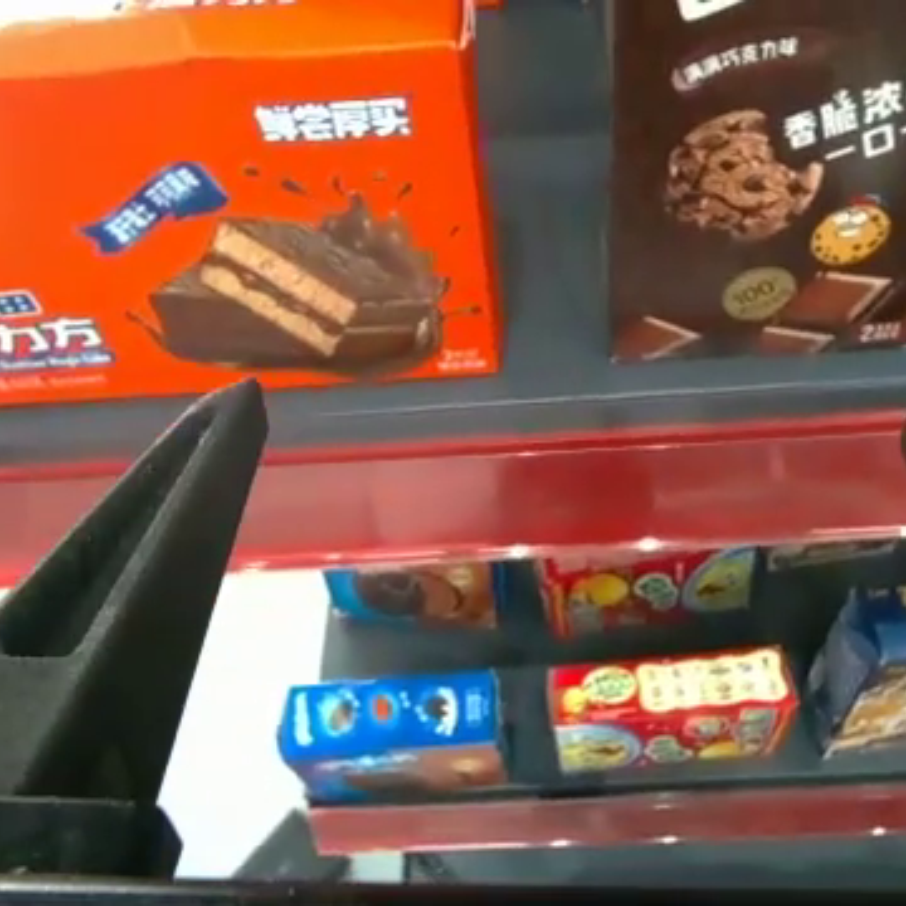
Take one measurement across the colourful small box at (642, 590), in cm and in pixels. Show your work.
Physical size: about 14.7 cm
Edges: (544, 597), (750, 584)
Apparent size = sqrt((750 - 544)^2 + (597 - 584)^2) = 206 px
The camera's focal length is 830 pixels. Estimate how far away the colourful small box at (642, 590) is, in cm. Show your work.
Distance from the camera = focal length * physical size / apparent size = 830 * 14.7 / 206 = 59.2 cm
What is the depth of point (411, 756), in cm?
50.1
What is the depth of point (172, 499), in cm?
9.5
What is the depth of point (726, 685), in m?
0.505
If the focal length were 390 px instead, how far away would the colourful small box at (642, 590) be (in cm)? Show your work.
Distance from the camera = focal length * physical size / apparent size = 390 * 14.7 / 206 = 27.8 cm
